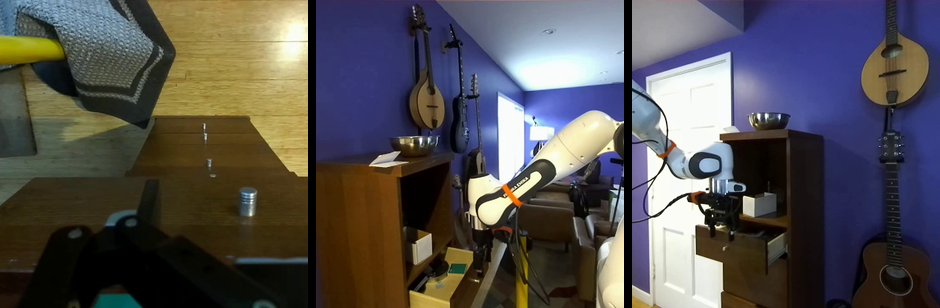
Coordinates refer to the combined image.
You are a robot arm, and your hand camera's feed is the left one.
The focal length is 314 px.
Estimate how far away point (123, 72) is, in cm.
107.6
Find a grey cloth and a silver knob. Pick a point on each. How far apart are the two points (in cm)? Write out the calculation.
Grey cloth: pixel (108, 56), depth: about 99.0 cm
Silver knob: pixel (247, 202), depth: about 20.0 cm
Gap in the image plane: about 44.8 cm
Depth gap = 99.0 - 20.0 = 79.0 cm
Total distance = sqrt(gap in the image plane^2 + depth gap^2) = sqrt(44.8^2 + 79.0^2) = 90.8 cm
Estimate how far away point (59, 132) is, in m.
1.233
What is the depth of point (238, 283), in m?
0.077
